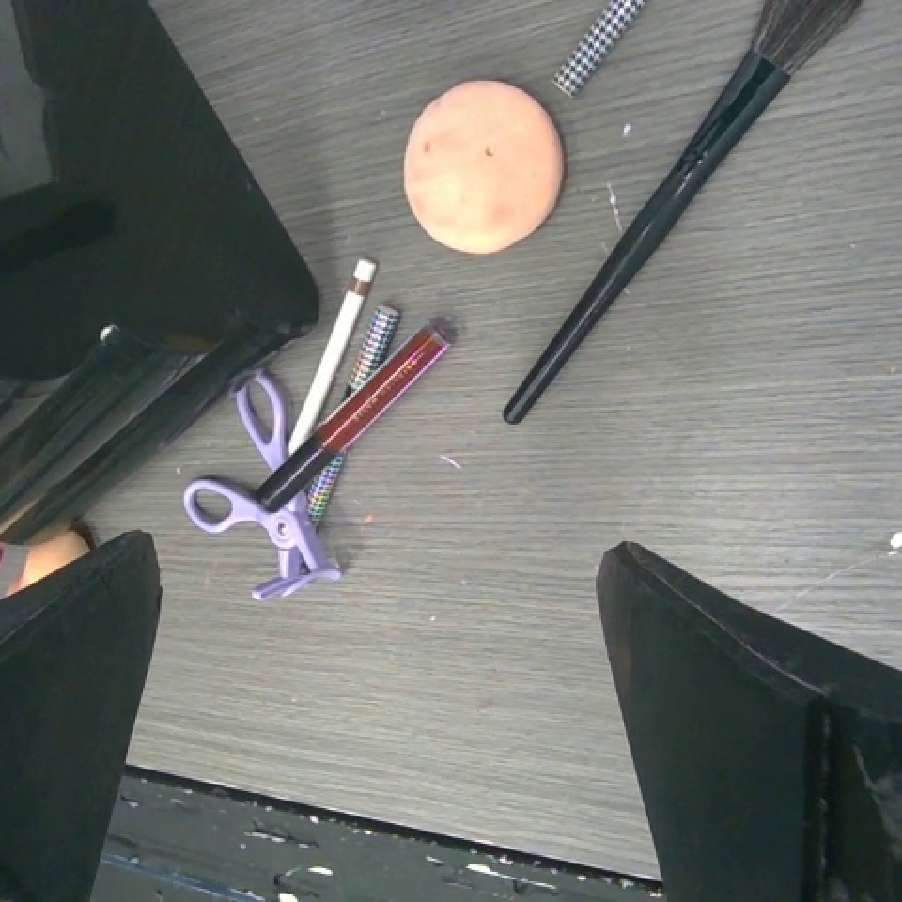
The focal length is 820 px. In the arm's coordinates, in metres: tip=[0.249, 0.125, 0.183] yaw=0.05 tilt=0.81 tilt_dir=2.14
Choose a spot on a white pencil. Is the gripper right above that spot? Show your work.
White pencil: pixel (365, 267)
Where the gripper would land: (600, 429)
Offset right in the image ≈ -0.093 m
Offset up in the image ≈ 0.060 m
Image right, in the arm's axes = (cos(yaw), sin(yaw)) = (cos(0.05), sin(0.05)) = (0.999, 0.050)
Image up, in the arm's axes = (-sin(yaw), cos(yaw)) = (-0.050, 0.999)
Move = offset right * image right + offset up * image up = -0.093 * (0.999, 0.050) + 0.060 * (-0.050, 0.999) = (-0.096, 0.055) m
Target = tip + move = (0.249, 0.125) + (-0.096, 0.055) = (0.153, 0.180) m
Length of the move = sqrt((-0.096)^2 + 0.055^2) = 0.111 m
Lined up (within 0.02 m)? 0.111 >= 0.02, so no
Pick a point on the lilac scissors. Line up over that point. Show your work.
Lilac scissors: pixel (305, 562)
Where the gripper would land: (600, 429)
Offset right in the image ≈ -0.119 m
Offset up in the image ≈ -0.064 m
Image right, in the arm's axes = (cos(yaw), sin(yaw)) = (cos(0.05), sin(0.05)) = (0.999, 0.050)
Image up, in the arm's axes = (-sin(yaw), cos(yaw)) = (-0.050, 0.999)
Move = offset right * image right + offset up * image up = -0.119 * (0.999, 0.050) + (-0.064) * (-0.050, 0.999) = (-0.116, -0.070) m
Target = tip + move = (0.249, 0.125) + (-0.116, -0.070) = (0.133, 0.055) m
Length of the move = sqrt((-0.116)^2 + (-0.070)^2) = 0.135 m
Already lined up (within 0.02 m)? 0.135 >= 0.02, so no
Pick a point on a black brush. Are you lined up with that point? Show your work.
Black brush: pixel (748, 98)
Where the gripper would land: (600, 429)
Offset right in the image ≈ 0.043 m
Offset up in the image ≈ 0.108 m
Image right, in the arm's axes = (cos(yaw), sin(yaw)) = (cos(0.05), sin(0.05)) = (0.999, 0.050)
Image up, in the arm's axes = (-sin(yaw), cos(yaw)) = (-0.050, 0.999)
Move = offset right * image right + offset up * image up = 0.043 * (0.999, 0.050) + 0.108 * (-0.050, 0.999) = (0.038, 0.110) m
Target = tip + move = (0.249, 0.125) + (0.038, 0.110) = (0.287, 0.235) m
Length of the move = sqrt(0.038^2 + 0.110^2) = 0.116 m
Lined up (within 0.02 m)? 0.116 >= 0.02, so no
